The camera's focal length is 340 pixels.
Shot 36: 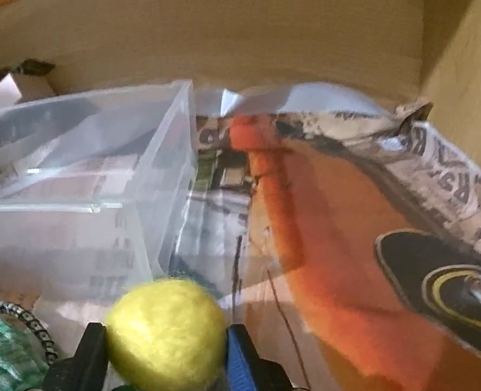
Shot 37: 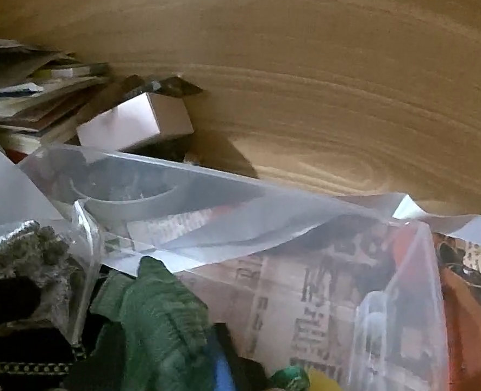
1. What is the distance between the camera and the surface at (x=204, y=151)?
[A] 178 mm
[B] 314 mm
[B] 314 mm
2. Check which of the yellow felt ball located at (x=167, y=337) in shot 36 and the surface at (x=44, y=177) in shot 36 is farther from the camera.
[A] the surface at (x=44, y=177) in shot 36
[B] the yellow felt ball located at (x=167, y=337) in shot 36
[A] the surface at (x=44, y=177) in shot 36
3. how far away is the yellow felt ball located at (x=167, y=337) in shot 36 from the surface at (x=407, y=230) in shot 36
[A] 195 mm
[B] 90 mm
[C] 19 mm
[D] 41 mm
[A] 195 mm
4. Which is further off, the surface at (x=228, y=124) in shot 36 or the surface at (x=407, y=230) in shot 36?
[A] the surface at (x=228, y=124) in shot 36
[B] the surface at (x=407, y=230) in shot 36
[A] the surface at (x=228, y=124) in shot 36
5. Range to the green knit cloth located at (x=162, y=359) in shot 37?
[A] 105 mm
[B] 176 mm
[A] 105 mm
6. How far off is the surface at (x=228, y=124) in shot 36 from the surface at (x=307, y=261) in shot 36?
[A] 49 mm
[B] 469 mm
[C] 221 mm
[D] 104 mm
[C] 221 mm
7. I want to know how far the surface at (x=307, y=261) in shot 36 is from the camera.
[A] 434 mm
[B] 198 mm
[B] 198 mm
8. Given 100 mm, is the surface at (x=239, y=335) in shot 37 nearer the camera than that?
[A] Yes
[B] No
[B] No
